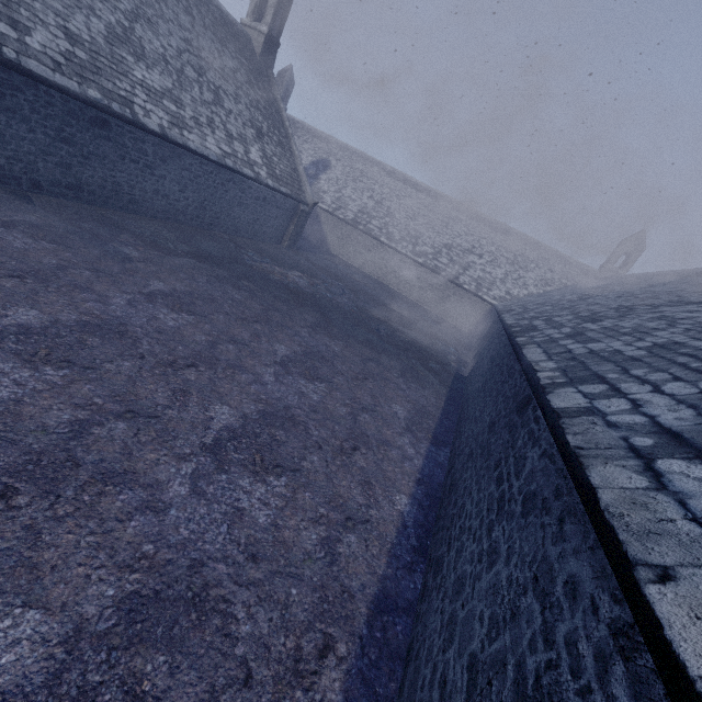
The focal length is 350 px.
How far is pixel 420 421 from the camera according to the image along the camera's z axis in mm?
8953

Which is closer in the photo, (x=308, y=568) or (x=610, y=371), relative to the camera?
(x=308, y=568)

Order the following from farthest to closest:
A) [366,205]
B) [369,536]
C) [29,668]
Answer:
[366,205], [369,536], [29,668]

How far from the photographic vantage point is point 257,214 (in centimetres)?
1811

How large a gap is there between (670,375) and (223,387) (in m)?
6.18

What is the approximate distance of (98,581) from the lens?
2.99 m

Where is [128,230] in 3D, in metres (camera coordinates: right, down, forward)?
(-6.83, -3.69, 10.79)

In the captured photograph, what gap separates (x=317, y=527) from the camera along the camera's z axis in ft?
15.0

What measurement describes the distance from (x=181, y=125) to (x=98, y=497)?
44.7 ft

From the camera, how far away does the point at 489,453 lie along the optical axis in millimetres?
5301

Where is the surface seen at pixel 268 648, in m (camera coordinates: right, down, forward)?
(-0.74, 2.68, 3.16)

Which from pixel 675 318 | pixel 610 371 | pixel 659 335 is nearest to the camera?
pixel 610 371

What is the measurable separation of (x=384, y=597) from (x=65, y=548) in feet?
10.9

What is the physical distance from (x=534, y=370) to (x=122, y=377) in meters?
6.08

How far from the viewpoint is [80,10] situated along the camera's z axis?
389 inches

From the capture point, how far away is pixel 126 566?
3.18m

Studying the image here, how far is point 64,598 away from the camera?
2791mm

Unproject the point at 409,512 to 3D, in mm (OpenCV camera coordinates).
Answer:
(952, 2625, 5695)

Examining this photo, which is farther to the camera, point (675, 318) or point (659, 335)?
point (675, 318)

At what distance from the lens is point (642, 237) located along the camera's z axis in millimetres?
28078

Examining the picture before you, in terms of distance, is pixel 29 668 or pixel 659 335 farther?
pixel 659 335

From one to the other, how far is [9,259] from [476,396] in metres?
10.6

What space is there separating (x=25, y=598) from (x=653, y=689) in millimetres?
3945
